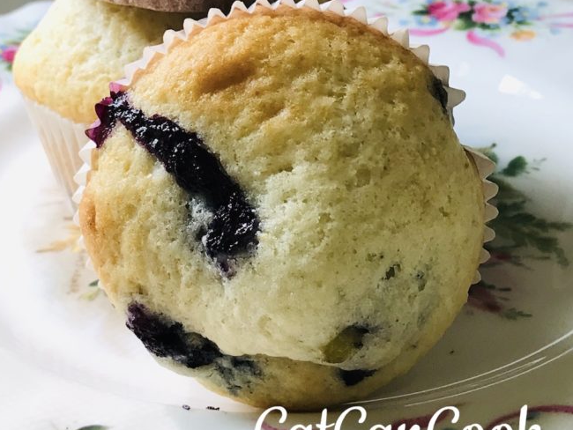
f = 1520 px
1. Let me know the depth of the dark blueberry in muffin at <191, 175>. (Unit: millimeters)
Looks like 242 mm.
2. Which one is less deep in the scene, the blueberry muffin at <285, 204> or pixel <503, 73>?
Going with the blueberry muffin at <285, 204>.
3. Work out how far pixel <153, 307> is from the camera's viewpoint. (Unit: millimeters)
245 mm from the camera.
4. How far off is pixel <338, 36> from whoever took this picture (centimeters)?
Roughly 25.2 cm.
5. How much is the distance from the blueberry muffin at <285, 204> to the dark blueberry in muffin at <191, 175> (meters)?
It comes to 0.016 m.
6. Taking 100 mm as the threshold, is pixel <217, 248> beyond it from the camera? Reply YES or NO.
YES
